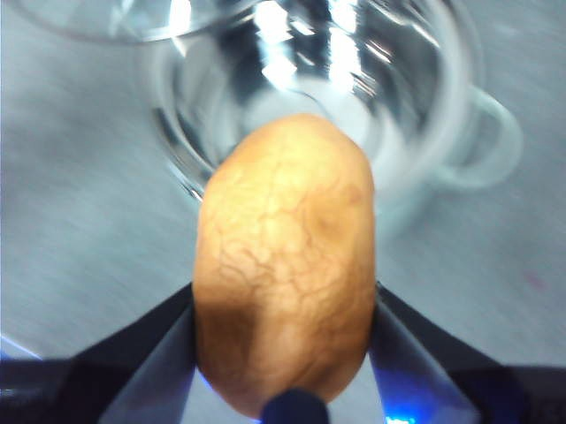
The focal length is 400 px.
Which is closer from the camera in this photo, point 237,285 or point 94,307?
point 237,285

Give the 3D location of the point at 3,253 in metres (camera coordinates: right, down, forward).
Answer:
(-0.287, 0.043, 0.400)

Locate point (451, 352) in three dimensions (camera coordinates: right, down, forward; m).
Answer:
(0.035, 0.031, 0.087)

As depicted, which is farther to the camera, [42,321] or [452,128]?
[42,321]

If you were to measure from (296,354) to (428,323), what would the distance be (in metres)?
0.037

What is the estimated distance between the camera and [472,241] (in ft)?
1.240

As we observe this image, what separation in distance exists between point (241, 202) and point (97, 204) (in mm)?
365

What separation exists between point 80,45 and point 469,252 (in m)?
0.480

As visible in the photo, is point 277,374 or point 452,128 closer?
point 277,374

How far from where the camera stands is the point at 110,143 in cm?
42.8

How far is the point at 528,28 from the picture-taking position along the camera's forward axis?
0.438m

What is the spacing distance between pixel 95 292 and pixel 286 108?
0.837 ft

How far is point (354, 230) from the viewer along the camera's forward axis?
0.322ft

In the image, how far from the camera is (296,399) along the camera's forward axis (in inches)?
3.03

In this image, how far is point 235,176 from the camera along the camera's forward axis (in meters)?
0.100

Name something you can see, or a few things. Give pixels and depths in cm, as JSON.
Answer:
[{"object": "potato", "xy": [285, 266], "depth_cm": 8.9}]

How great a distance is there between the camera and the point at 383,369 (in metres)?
0.109

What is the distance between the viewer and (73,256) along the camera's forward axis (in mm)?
395
